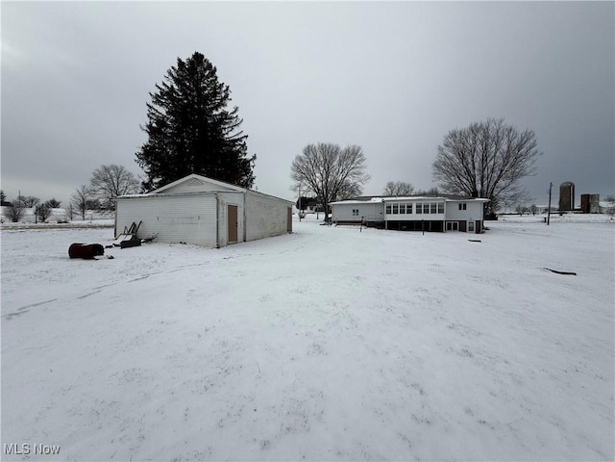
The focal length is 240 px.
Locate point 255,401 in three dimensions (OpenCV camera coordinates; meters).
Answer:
(-0.57, 1.85, 2.60)

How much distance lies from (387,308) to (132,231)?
1482 cm

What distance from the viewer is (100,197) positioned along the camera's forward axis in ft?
156

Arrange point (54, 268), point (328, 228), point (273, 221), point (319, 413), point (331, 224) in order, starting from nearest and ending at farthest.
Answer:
point (319, 413) < point (54, 268) < point (273, 221) < point (328, 228) < point (331, 224)

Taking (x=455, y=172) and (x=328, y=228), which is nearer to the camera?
(x=328, y=228)

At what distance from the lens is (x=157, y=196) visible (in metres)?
13.8

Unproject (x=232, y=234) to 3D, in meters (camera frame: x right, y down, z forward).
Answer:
(-4.37, 0.19, 13.86)

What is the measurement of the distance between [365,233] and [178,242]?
15.6 m

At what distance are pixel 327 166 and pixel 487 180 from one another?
2367cm

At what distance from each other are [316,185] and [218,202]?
29.3 metres

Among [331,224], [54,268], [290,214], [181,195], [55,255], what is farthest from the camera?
[331,224]

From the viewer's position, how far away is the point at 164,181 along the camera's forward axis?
2359 centimetres

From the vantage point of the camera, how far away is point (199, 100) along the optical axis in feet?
82.1

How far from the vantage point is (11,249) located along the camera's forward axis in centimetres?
1035

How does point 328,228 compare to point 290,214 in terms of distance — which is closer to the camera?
point 290,214

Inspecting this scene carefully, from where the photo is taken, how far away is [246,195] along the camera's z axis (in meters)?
14.8

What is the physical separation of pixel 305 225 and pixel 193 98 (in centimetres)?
1871

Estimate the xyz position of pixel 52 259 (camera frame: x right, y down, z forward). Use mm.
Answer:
(-9376, 1042, 8797)

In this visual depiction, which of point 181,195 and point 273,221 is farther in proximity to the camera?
point 273,221

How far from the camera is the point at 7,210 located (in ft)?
127

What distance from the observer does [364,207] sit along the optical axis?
105ft

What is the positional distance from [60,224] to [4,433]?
34829 millimetres

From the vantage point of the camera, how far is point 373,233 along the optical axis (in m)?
23.1
